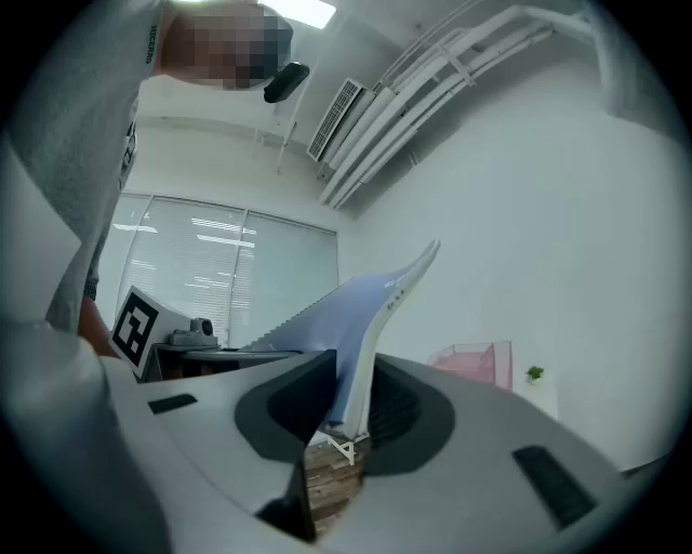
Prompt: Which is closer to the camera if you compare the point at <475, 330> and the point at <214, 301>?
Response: point at <475, 330>

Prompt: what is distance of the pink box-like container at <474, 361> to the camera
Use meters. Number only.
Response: 0.674

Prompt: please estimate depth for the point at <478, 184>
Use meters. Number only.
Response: 0.915

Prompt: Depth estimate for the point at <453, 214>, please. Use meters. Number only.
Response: 1.090

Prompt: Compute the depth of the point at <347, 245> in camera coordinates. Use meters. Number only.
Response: 2.138

